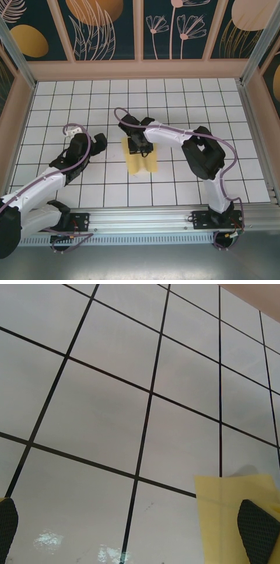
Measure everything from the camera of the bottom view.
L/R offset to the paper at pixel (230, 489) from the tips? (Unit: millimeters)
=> Maybe 115 millimeters right.
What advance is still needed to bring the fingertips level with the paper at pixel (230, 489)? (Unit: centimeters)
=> Estimated 12.7 centimeters.
